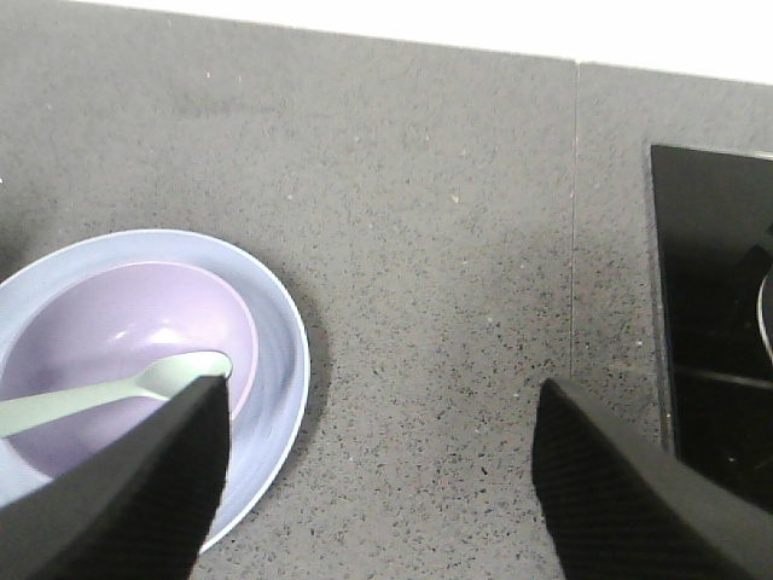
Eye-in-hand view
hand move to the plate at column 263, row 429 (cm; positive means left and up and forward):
[7.0, -14.1, 19.3]
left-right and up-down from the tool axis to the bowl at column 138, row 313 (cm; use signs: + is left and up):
[15.1, -8.7]
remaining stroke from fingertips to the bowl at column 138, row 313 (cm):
23.8
